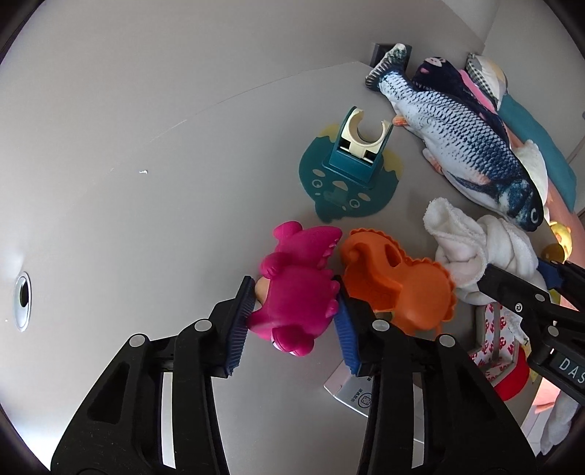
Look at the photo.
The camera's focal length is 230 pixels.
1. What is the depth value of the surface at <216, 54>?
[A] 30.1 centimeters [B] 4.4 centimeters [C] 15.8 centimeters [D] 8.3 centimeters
[C] 15.8 centimeters
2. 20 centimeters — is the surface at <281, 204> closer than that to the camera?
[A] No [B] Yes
[B] Yes
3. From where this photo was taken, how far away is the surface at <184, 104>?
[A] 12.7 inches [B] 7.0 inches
[B] 7.0 inches
